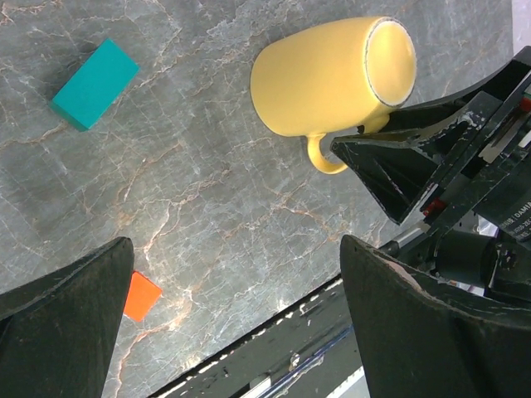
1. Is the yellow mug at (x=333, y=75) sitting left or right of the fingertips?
Confirmed: right.
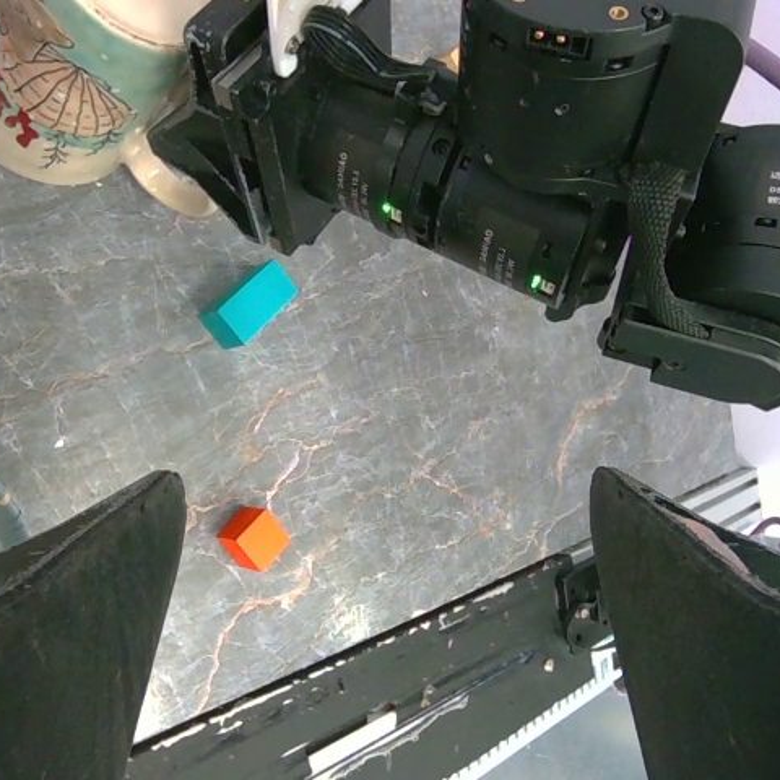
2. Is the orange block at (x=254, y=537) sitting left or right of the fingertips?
Confirmed: left.
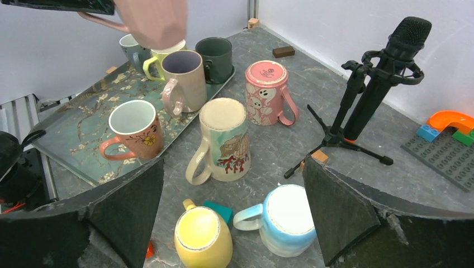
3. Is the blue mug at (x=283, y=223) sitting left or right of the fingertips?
Confirmed: right.
